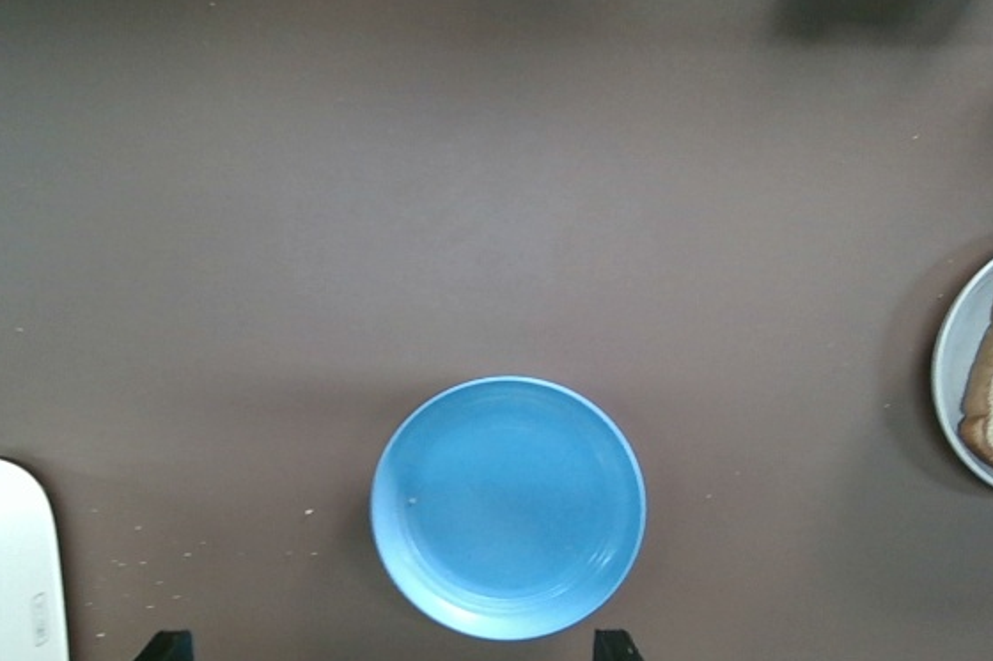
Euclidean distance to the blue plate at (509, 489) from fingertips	356 mm.
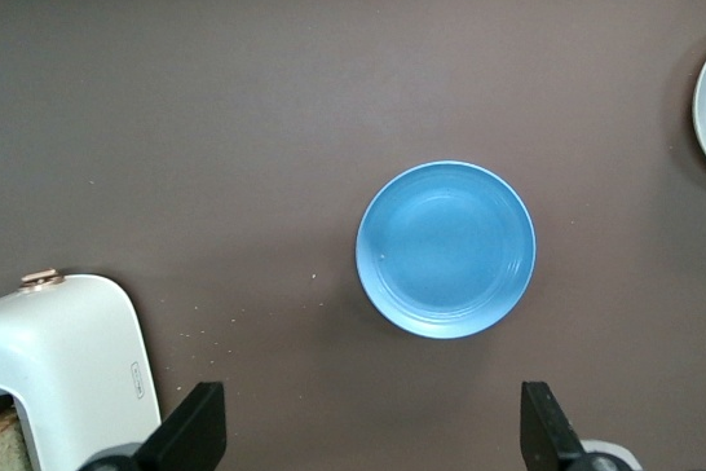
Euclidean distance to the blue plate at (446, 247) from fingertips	406 mm.
